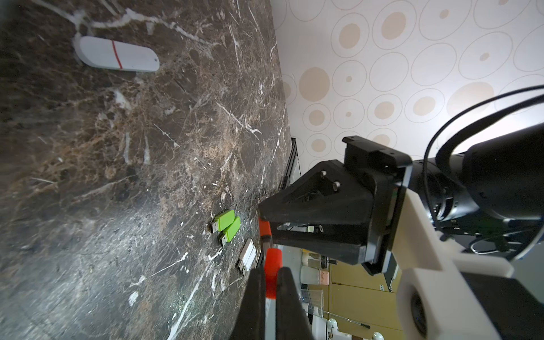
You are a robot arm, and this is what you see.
**How much farther into the scene does the drive @ x=248, y=256 lie than point x=223, y=309? A rough figure will do.**
6 centimetres

